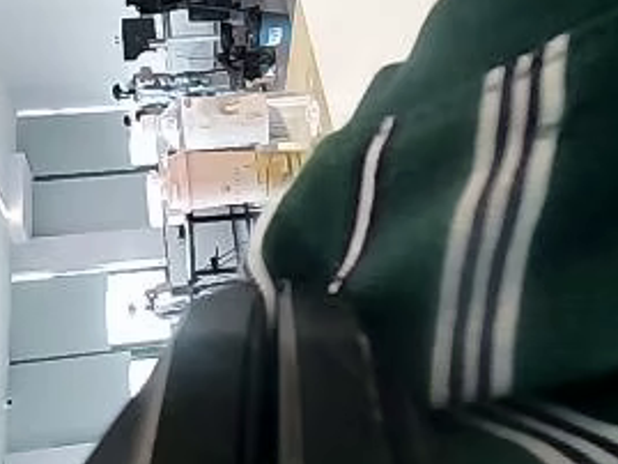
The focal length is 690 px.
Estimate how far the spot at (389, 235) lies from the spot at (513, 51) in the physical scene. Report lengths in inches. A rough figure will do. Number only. 1
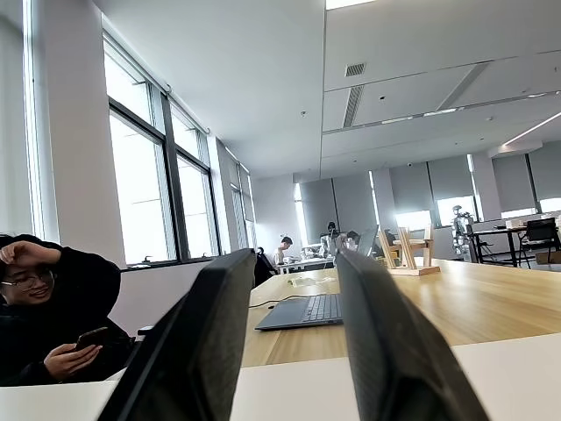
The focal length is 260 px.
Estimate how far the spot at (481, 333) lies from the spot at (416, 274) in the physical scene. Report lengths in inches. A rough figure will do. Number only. 21
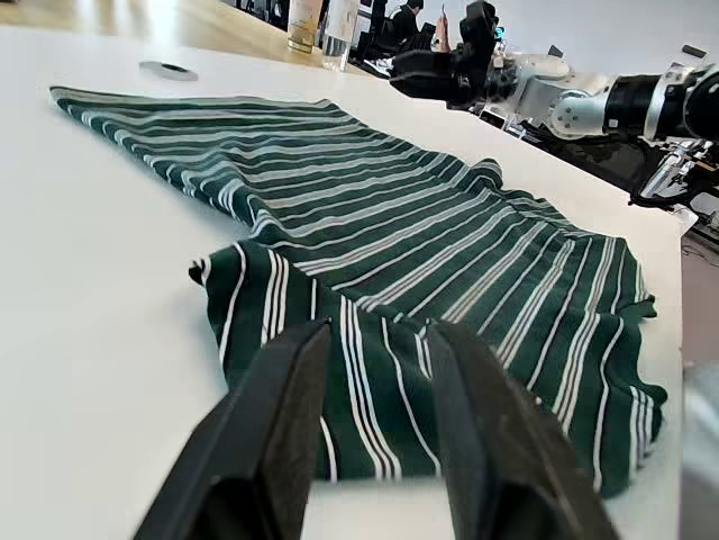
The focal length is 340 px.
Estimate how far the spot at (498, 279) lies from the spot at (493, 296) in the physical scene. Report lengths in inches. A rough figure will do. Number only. 1
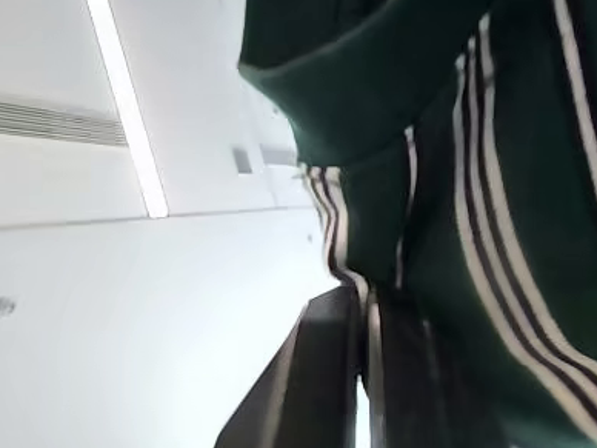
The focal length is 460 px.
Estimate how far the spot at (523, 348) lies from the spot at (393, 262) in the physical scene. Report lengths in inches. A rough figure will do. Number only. 1
